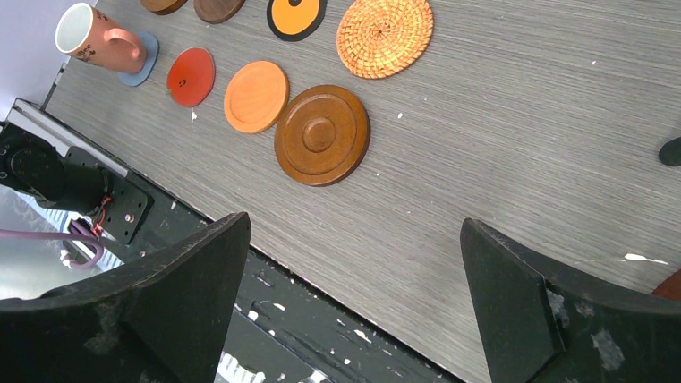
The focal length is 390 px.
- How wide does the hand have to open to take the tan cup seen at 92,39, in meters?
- Maybe 0.062 m.
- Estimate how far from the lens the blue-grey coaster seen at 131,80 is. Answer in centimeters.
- Around 55.4 cm.
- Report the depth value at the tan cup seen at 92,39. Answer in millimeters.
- Its depth is about 472 mm.
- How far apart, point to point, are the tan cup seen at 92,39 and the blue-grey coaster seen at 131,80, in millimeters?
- I'd say 87 mm.
